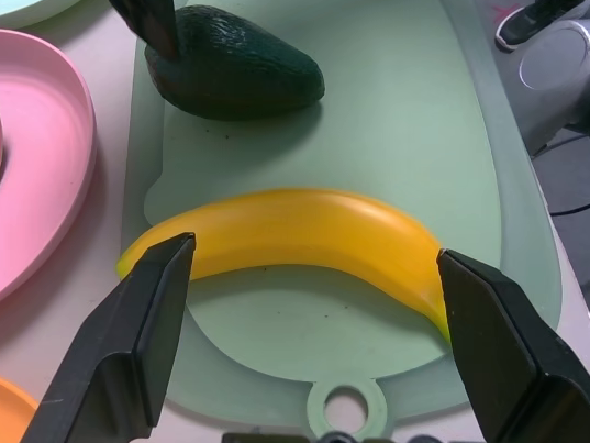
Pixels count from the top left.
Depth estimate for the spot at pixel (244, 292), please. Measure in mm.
199 millimeters

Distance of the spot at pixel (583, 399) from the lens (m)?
0.073 meters

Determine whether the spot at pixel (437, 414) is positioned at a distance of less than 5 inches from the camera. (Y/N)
N

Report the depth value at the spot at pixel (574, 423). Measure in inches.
2.9 inches

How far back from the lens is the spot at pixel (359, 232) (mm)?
179 millimeters

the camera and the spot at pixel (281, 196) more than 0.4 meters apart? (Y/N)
N

